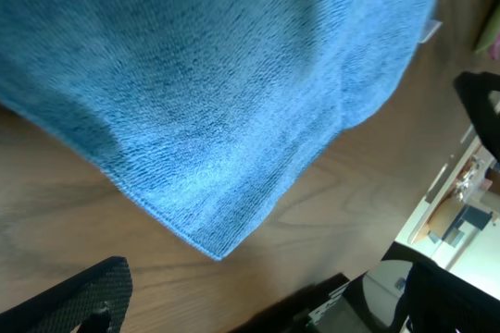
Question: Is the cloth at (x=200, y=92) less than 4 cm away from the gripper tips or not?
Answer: no

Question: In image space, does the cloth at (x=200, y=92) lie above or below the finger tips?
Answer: above

